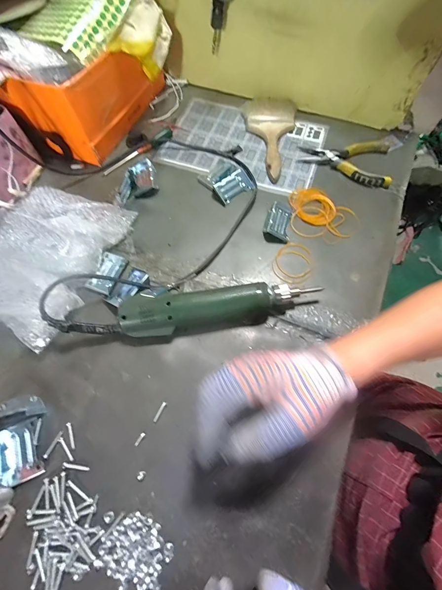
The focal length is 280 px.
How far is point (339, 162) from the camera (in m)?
0.452
